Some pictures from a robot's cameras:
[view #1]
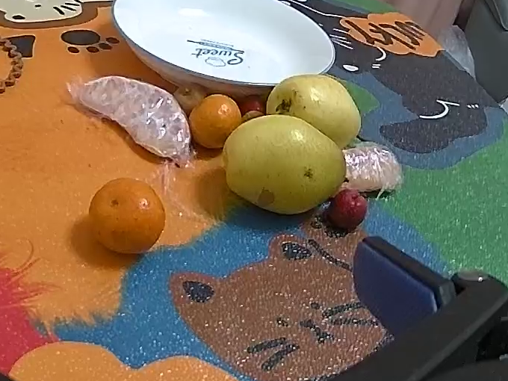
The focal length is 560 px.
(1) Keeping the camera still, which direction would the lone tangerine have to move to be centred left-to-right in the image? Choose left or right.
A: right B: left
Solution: A
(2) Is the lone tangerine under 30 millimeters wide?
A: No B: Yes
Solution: A
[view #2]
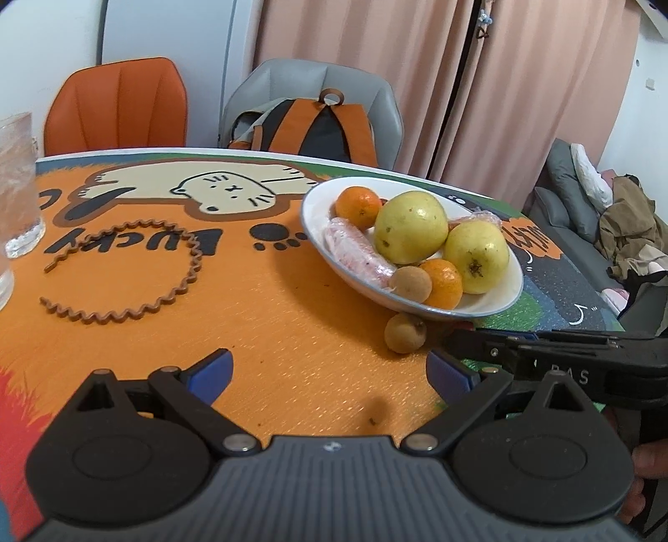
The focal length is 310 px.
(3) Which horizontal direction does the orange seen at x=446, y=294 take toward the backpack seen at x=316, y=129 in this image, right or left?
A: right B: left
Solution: B
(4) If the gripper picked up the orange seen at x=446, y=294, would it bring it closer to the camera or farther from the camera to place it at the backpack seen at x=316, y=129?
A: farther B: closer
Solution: A
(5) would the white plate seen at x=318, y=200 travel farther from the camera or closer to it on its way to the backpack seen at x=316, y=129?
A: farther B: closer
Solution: A
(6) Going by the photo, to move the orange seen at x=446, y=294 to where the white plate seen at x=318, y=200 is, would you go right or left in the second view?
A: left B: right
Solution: A
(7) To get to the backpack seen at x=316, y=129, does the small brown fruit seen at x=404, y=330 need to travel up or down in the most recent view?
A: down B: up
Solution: B
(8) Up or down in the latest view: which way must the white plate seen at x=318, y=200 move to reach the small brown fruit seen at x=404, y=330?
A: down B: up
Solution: A
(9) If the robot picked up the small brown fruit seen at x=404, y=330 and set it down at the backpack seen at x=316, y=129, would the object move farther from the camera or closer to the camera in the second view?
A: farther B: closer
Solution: A
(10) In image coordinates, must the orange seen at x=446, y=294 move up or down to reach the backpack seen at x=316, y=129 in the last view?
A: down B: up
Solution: B
